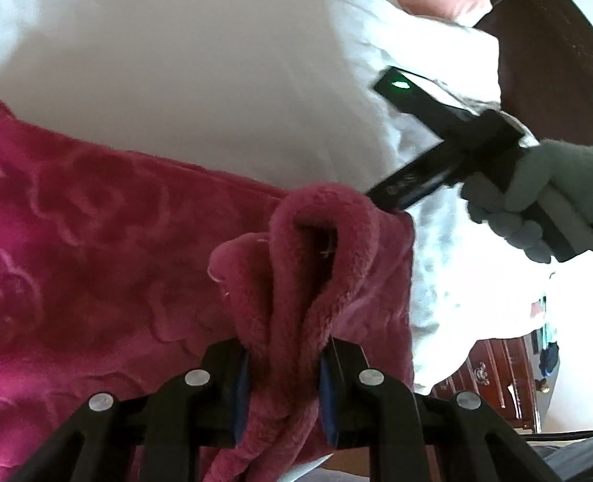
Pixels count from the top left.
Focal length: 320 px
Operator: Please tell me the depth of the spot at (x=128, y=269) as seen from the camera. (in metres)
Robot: 0.164 metres
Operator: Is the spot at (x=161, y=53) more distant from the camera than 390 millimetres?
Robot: No
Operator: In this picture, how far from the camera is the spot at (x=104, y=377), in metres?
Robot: 0.146 metres
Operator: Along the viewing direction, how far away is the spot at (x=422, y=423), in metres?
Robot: 0.068 metres
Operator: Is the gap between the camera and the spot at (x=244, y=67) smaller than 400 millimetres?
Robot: Yes
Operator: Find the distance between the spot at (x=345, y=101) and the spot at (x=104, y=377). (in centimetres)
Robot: 35.5 centimetres
